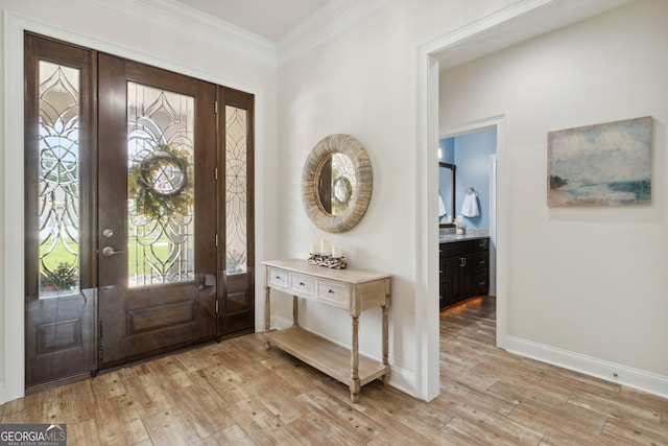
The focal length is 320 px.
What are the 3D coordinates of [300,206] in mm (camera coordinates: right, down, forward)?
(-338, -166, 3217)

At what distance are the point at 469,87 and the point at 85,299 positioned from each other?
384cm

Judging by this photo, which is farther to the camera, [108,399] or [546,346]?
[546,346]

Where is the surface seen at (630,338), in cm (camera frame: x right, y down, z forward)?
(214, 83, 232)

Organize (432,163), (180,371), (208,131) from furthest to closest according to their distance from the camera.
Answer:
(208,131) → (180,371) → (432,163)

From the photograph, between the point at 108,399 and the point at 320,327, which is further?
the point at 320,327

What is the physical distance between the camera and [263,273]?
11.0ft

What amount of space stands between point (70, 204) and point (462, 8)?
298cm

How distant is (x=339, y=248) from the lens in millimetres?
2623

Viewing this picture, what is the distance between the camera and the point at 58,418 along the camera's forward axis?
1.95 m

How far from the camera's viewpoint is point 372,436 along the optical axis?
1.79 m

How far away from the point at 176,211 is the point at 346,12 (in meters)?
2.21

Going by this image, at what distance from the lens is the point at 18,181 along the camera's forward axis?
215cm

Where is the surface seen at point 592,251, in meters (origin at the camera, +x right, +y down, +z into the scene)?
(2.00, 0.22, 2.50)

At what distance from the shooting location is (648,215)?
2.26 m

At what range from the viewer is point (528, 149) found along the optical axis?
9.29ft

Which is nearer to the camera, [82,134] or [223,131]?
[82,134]

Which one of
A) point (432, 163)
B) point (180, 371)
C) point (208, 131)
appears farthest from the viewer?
point (208, 131)

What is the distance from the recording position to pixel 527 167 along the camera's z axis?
9.34 feet

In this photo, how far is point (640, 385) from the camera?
2250 millimetres

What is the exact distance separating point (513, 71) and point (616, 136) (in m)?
1.02

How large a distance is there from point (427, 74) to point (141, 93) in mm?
2296

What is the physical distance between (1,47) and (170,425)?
2.63 meters
